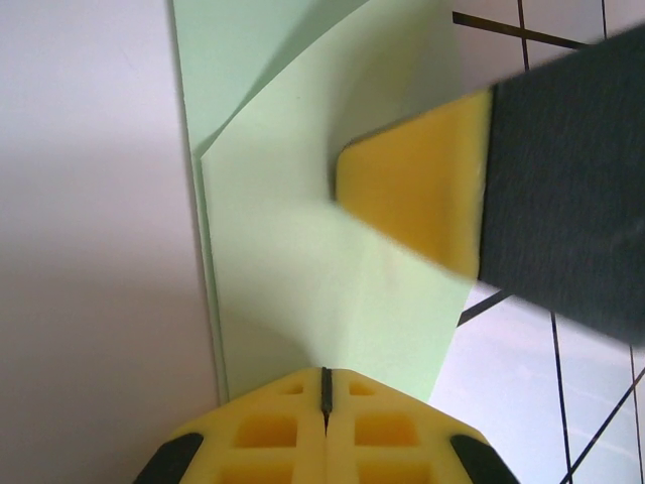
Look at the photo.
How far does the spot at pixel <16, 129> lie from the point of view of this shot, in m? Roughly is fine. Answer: Approximately 0.06m.
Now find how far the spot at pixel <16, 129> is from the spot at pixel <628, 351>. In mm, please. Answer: Approximately 308mm.
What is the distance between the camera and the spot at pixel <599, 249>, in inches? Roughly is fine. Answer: Approximately 3in.
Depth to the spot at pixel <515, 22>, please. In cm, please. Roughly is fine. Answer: Approximately 16cm.
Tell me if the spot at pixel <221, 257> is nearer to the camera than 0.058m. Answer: No.
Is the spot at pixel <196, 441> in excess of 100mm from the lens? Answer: No.
